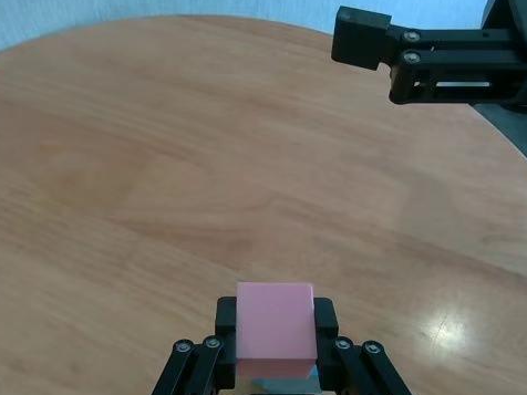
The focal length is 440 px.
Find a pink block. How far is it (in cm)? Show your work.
Position in the image: (276, 339)
Edge pixels: (276, 283), (276, 377)
Apparent size = 377 - 283 = 94 px
True size ≈ 3.5 cm
Depth = focal length × true size / apparent size = 440 × 3.5 / 94 = 16.4 cm
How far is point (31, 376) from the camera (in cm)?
24.5
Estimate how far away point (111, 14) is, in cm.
49.4
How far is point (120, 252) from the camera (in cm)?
29.7
